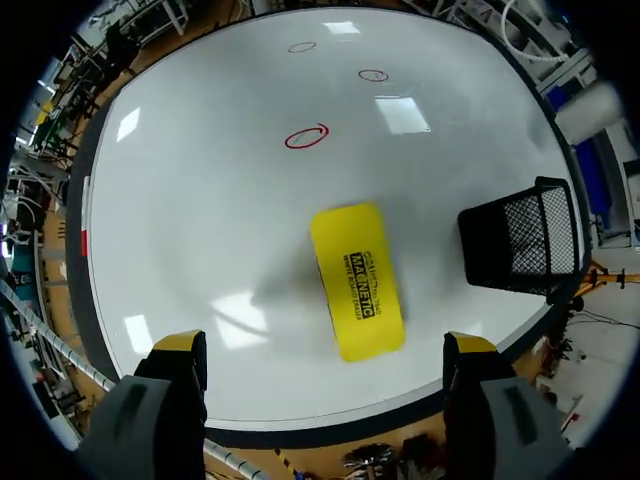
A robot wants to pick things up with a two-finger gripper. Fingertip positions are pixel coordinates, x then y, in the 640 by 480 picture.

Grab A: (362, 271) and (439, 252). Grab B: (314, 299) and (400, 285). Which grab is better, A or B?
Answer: B

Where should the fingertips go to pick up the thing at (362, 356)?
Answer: [[311, 294], [399, 271]]

